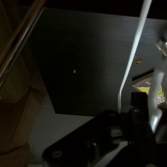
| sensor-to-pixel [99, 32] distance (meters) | 0.45 |
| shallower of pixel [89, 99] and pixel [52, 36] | pixel [52, 36] |
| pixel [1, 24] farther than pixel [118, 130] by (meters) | 0.52 |
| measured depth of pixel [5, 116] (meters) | 0.83 |
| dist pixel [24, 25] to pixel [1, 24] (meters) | 0.31 |
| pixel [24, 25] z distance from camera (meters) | 0.38 |
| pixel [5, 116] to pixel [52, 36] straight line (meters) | 0.51 |
